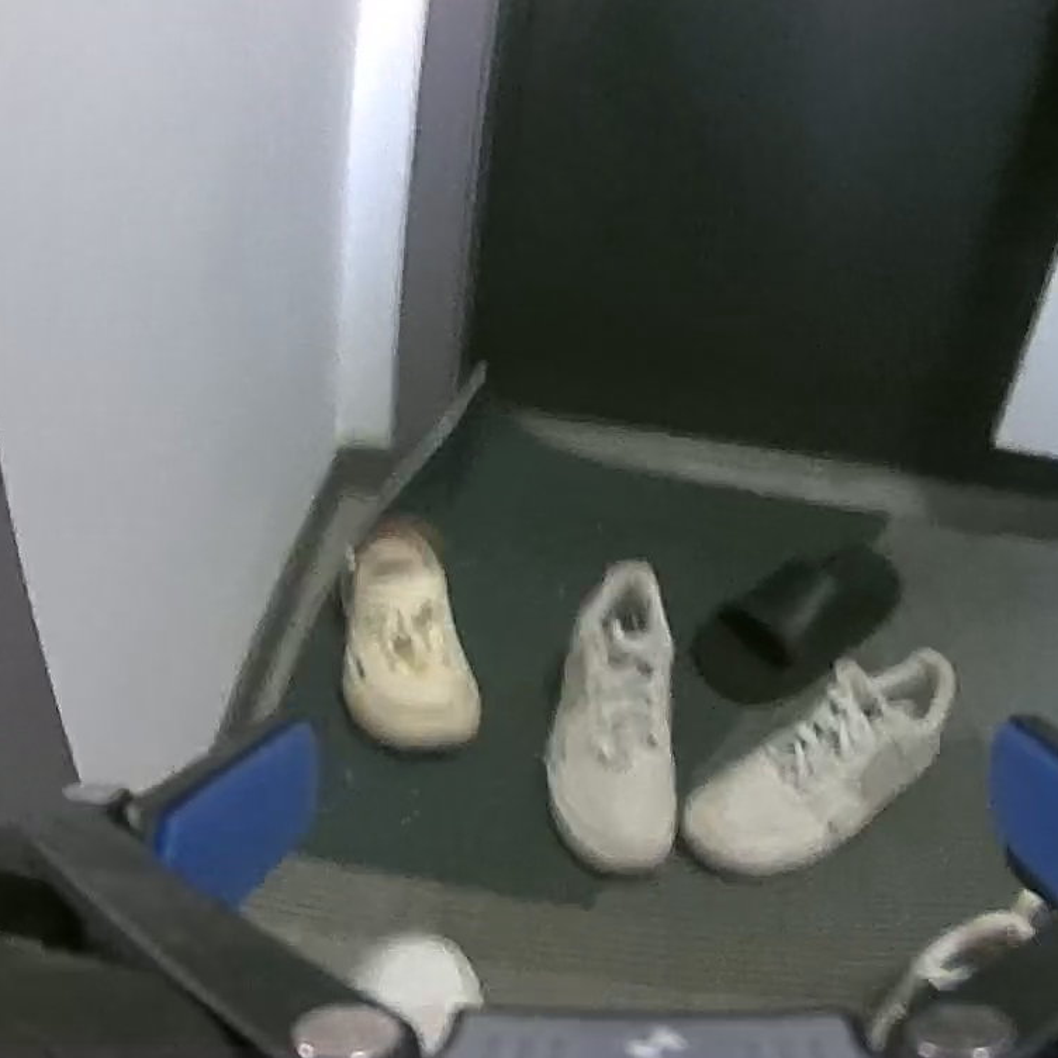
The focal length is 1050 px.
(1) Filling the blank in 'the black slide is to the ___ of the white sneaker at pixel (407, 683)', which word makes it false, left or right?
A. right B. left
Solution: B.
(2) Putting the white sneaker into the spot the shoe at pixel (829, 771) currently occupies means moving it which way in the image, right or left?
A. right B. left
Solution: A.
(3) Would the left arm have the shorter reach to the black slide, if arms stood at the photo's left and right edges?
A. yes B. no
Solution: B.
